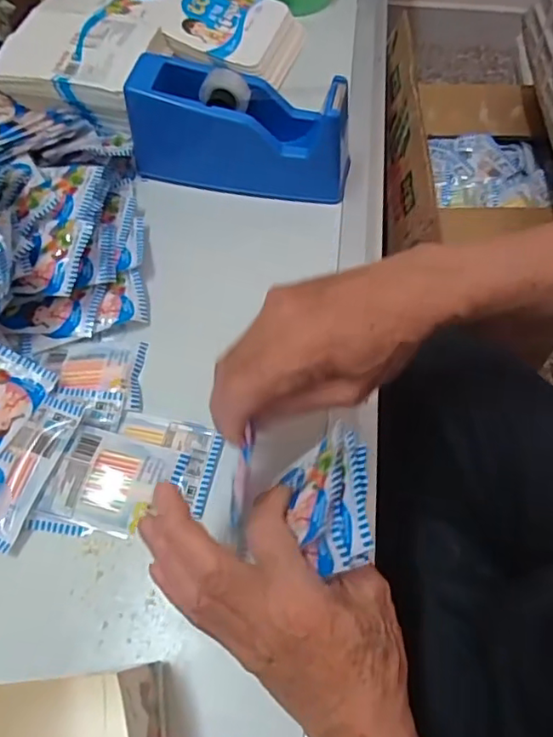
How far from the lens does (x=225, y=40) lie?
59.8 centimetres

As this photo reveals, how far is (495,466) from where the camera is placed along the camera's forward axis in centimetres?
45.1

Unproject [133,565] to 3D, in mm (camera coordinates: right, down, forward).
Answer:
(-92, 128, 377)

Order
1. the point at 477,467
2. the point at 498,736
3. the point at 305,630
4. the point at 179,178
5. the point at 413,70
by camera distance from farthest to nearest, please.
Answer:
1. the point at 413,70
2. the point at 179,178
3. the point at 477,467
4. the point at 498,736
5. the point at 305,630

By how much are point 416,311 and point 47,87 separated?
1.593 ft

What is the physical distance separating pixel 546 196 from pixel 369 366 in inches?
20.69

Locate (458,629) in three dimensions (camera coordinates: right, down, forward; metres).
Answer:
(0.133, 0.185, 0.402)

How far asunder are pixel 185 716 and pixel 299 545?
0.143 metres

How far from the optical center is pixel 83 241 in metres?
0.448

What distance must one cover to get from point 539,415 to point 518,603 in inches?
5.86

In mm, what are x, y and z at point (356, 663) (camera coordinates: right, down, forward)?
(43, 149, 290)

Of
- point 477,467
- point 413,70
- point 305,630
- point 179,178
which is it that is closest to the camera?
point 305,630

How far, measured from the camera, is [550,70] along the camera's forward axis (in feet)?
3.849

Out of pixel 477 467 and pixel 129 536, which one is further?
pixel 477 467

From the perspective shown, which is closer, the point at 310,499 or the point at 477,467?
the point at 310,499

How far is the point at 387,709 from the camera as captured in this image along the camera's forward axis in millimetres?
290

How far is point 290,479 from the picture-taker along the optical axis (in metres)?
0.350

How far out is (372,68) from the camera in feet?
2.399

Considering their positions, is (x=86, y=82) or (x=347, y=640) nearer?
(x=347, y=640)

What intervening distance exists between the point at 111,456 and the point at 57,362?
3.90 inches

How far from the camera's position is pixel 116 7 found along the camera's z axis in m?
0.592

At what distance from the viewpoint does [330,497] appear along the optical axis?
29.9 centimetres

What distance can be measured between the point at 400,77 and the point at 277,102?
0.865 ft
